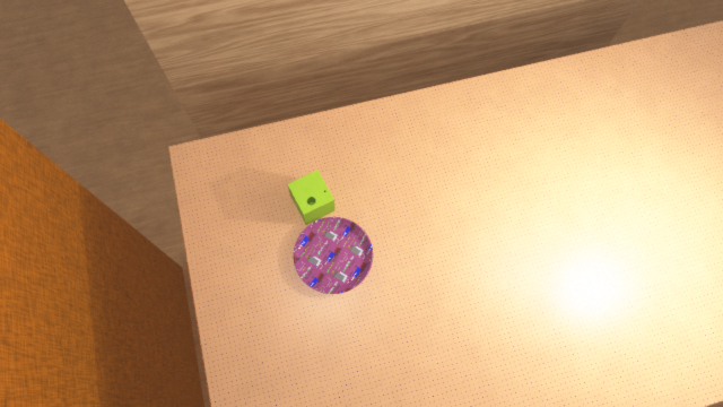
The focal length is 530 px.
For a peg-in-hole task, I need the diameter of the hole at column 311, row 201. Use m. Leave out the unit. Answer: 0.02
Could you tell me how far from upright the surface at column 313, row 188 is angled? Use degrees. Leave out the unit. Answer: 90
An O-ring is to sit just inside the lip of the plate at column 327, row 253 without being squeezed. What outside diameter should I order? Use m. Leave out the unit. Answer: 0.16
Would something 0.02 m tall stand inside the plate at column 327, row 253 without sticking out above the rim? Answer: nope
